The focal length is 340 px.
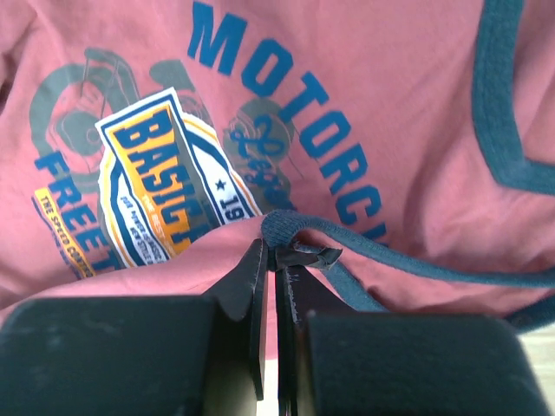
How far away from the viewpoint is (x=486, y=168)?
18.3 centimetres

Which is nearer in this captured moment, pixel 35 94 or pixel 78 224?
pixel 35 94

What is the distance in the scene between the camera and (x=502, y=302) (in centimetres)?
20.5

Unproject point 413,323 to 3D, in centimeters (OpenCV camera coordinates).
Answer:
(1.3, 1.1, 3.3)

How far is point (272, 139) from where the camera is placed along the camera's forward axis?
0.617ft

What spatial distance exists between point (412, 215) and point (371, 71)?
0.279 ft

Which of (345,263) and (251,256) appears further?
(345,263)

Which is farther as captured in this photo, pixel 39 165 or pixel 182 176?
pixel 39 165

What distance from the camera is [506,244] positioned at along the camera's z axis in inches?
7.71

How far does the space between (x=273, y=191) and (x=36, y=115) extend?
168 mm

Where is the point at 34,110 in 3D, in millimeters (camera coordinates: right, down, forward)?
(-162, -64, 222)

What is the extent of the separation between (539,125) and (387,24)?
93 millimetres

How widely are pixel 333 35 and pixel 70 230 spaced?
0.759 feet

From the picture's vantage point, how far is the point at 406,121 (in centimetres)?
18.3

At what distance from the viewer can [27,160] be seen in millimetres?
241

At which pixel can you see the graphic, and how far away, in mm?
(165,173), 223 mm

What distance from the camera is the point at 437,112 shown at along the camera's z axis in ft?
0.584

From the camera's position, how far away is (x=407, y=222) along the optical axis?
0.203 meters
